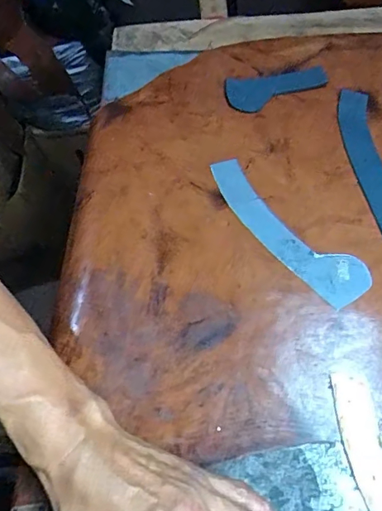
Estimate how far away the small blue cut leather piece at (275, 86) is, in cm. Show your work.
Edge pixels: (225, 96), (327, 82)
Physical size ≈ 12.3 cm
Apparent size = sqrt((327 - 225)^2 + (96 - 82)^2) = 103 px
Focal length ≈ 470 px
Distance = focal length * physical size / apparent size = 470 * 12.3 / 103 = 56.1 cm
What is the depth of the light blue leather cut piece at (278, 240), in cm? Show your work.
Edge pixels: (210, 169), (364, 294)
Physical size ≈ 19.0 cm
Apparent size = sqrt((364 - 210)^2 + (294 - 169)^2) = 198 px
Distance = focal length * physical size / apparent size = 470 * 19.0 / 198 = 45.1 cm
